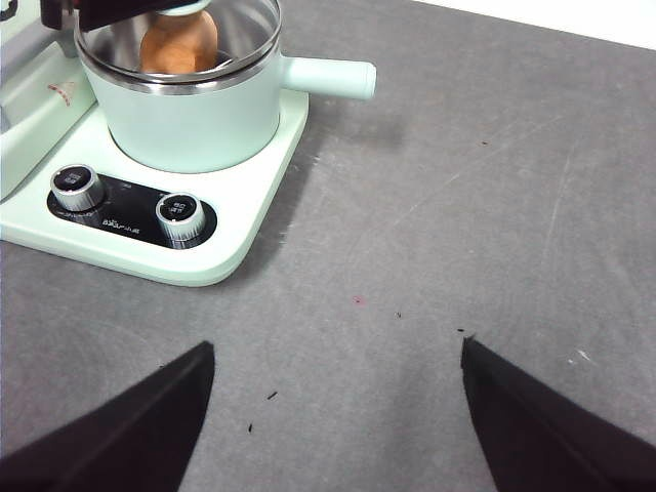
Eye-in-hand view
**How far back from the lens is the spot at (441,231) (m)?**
0.452

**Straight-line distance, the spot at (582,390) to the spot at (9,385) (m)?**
0.432

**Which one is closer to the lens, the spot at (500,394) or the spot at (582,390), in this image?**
spot at (500,394)

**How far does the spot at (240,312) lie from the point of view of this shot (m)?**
0.383

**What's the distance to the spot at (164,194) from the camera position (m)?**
0.375

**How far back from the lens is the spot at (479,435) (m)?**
0.110

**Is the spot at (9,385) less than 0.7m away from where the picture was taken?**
Yes

